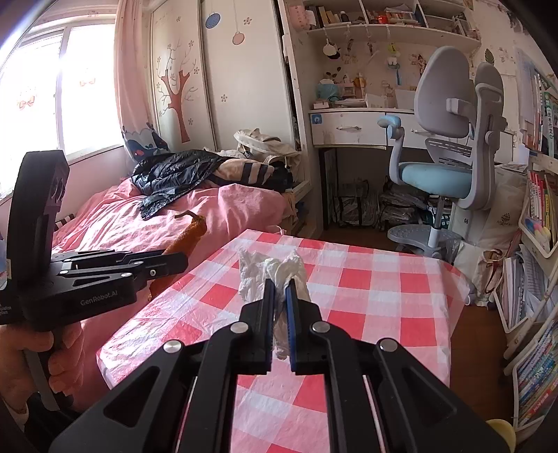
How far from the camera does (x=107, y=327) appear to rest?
27.7 centimetres

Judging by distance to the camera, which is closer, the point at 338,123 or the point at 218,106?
the point at 338,123

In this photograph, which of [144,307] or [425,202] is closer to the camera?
[144,307]

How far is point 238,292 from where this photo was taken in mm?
374

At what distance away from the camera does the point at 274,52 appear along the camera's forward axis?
869 mm

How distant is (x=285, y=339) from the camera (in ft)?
0.39

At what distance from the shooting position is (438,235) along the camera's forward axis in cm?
71.7

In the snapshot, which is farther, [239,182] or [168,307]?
[239,182]

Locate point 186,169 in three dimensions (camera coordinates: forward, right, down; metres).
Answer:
(0.813, -0.386, -0.270)

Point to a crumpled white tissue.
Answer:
(271,275)

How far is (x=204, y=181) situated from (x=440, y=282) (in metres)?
0.80

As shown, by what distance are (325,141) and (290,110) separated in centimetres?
25.7

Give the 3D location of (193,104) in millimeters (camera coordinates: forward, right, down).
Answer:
(1211, -596, -905)

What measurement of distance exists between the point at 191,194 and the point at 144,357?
0.58 meters

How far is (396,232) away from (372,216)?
0.41 meters

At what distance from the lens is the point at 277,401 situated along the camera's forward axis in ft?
0.62

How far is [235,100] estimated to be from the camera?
1116mm

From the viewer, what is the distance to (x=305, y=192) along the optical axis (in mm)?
1072
